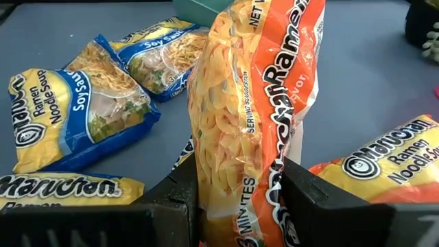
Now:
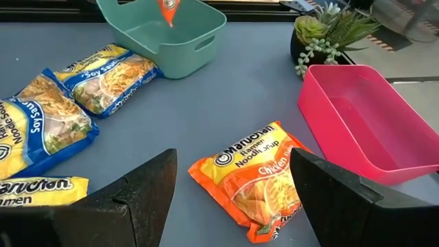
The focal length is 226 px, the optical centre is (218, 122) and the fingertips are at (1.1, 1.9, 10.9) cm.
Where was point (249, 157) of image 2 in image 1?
[412, 167]
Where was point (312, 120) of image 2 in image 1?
out of view
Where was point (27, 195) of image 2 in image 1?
[56, 200]
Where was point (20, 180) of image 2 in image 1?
[52, 175]
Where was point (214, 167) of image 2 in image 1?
[347, 180]
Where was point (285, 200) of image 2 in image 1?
out of view
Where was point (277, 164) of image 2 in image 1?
out of view
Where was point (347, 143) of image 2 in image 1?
out of view
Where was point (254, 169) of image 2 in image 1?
[433, 191]
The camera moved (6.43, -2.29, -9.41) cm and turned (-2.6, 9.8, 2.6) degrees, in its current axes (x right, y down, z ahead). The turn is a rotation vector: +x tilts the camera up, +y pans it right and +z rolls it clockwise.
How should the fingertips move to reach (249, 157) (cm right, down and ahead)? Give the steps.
Same point in image 1: (412, 167)
Lens distortion: small
With the camera's turn undone = (412, 167) rotated by (2.6, -9.8, -2.6) degrees = (353, 145)
Parallax in x = 353 − 249 = 104 px
Pixels from centre = 353 − 218 = 135 px
Depth = (focal length × move right − pixels from centre × move ahead) ÷ parallax = (226 × 6.43 − 135 × (-9.41)) ÷ 104 = (1453.18 − (-1270.35)) ÷ 104 = 2723.53 ÷ 104 = 26.2 cm
Right of the camera = (x − centre x) × depth ÷ focal length = (249 − 218) × 26.2 ÷ 226 = 3.6 cm
Down from the camera = (y − centre y) × depth ÷ focal length = (157 − 122) × 26.2 ÷ 226 = 4.1 cm
Offset = (right, down, depth) − fingertips = (3.6, 4.1, 26.2) − (1.1, 1.9, 10.9) = (2.5, 2.2, 15.3) cm
Between the fingers? no
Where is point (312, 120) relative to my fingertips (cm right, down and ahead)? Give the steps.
Same point in image 1: out of view, so can't triangulate
Estimated depth ≈ 34.0 cm
Right of the camera ≈ 14.3 cm
Down from the camera ≈ -0.4 cm
Offset = (right, down, depth) − fingertips = (14.3, -0.4, 34.0) − (1.1, 1.9, 10.9) = (13.2, -2.3, 23.1) cm
Between the fingers? no
